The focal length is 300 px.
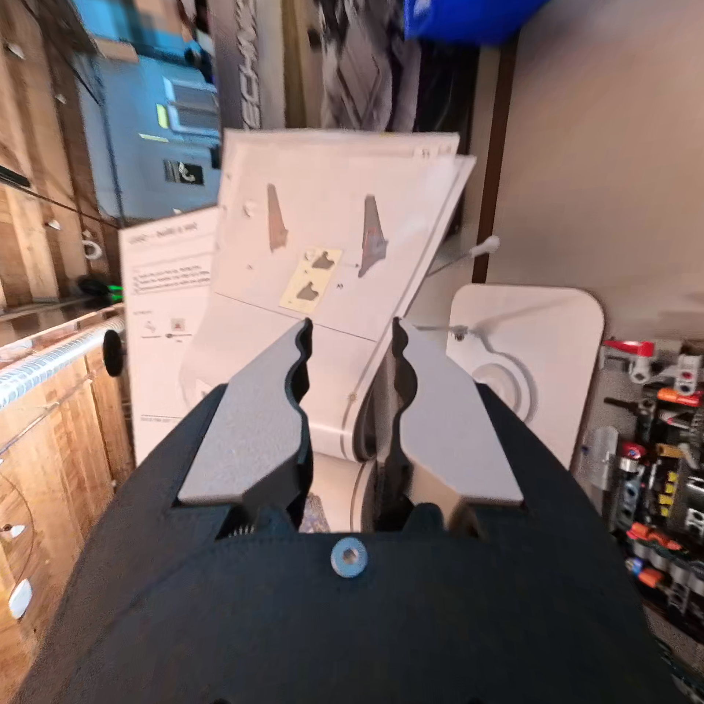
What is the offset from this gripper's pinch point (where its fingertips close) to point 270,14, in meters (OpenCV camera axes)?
(-0.069, -0.272, 0.100)

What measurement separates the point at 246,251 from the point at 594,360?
0.983 ft

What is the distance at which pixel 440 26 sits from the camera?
261 millimetres

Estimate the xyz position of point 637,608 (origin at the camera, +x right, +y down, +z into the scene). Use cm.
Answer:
(4.5, 4.0, 4.7)

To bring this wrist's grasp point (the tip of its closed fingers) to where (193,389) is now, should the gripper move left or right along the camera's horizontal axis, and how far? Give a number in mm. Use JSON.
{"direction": "left", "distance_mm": 135}

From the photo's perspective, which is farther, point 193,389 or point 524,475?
point 193,389

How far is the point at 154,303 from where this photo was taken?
307 mm

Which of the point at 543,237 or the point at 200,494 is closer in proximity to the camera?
the point at 200,494

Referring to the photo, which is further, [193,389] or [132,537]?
[193,389]

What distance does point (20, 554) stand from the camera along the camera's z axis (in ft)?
10.895

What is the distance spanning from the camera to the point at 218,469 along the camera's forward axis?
0.067m

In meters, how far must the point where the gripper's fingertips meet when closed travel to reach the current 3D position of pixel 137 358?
0.290

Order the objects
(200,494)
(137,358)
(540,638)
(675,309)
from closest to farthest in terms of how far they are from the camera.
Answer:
(540,638)
(200,494)
(675,309)
(137,358)

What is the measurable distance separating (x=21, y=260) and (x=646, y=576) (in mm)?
6029

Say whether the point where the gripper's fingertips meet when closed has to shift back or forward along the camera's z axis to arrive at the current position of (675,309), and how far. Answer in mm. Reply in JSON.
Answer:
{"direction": "forward", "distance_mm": 43}

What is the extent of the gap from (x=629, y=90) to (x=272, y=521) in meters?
0.338

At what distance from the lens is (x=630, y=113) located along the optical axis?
20.8 centimetres

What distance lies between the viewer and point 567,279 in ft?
0.834

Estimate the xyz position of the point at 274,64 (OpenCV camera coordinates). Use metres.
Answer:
(-0.069, -0.254, 0.261)

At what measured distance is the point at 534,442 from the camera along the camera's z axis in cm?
7.4

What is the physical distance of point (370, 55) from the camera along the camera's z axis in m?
0.283

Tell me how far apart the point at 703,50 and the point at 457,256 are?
0.712 feet

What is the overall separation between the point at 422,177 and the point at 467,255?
184mm

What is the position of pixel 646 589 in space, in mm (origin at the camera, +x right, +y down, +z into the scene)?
(197, 159, 198)

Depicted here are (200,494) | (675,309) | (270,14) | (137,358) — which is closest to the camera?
(200,494)

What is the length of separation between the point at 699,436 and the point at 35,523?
572.7cm

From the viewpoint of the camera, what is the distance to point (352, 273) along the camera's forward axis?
0.646ft
